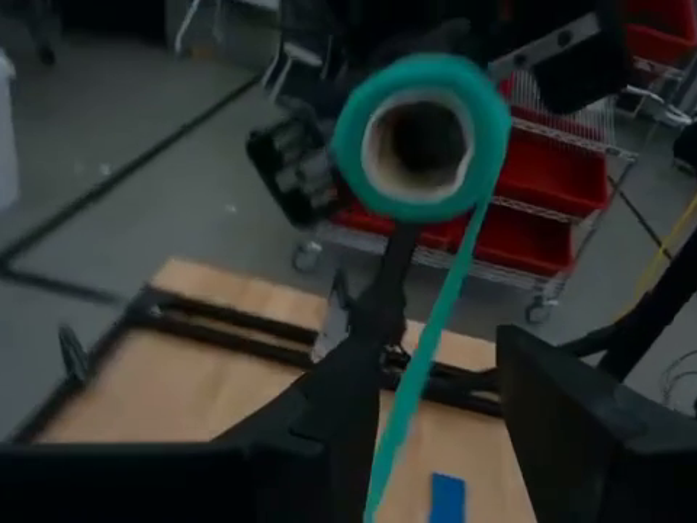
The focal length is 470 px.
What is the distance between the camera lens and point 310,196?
0.805ft

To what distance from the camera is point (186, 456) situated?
0.036 m

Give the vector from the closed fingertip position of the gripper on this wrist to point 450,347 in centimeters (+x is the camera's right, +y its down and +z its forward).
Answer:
(16.8, 13.9, 74.2)

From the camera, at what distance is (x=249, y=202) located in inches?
102.39

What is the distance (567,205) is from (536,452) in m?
2.104

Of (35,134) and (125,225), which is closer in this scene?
(125,225)

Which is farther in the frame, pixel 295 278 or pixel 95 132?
pixel 95 132

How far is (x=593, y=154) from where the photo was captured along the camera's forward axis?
2067 mm

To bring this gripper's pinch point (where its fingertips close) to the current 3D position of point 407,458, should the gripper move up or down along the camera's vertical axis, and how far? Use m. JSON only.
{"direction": "down", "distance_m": 0.260}

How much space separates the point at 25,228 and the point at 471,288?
1.977m

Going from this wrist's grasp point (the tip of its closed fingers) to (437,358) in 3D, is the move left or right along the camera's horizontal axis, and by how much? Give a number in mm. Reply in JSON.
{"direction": "right", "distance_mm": 138}

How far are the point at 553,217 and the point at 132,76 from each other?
129.03 inches

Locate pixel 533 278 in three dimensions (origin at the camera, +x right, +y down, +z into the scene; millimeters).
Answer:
(874, 79, 2136)

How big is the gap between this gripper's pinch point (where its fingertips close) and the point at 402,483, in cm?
59.3

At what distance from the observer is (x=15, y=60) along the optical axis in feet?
11.294

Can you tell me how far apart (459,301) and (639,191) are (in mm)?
2718

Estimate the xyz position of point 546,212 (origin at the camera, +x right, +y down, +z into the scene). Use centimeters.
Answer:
(87.2, -21.4, 198.6)

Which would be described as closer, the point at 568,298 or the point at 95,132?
the point at 568,298

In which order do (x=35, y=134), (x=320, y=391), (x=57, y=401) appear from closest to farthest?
(x=320, y=391)
(x=57, y=401)
(x=35, y=134)

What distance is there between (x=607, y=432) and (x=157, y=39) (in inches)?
196.07

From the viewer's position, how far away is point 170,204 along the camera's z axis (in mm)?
2440

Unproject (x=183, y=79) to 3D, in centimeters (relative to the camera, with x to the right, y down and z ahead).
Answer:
(-130.3, -145.7, 390.6)

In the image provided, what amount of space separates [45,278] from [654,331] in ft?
6.558

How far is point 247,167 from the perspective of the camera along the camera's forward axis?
115.02 inches

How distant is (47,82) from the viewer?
3.282 metres

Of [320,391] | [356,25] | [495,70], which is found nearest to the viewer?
[320,391]

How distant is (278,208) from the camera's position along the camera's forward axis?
2606 mm
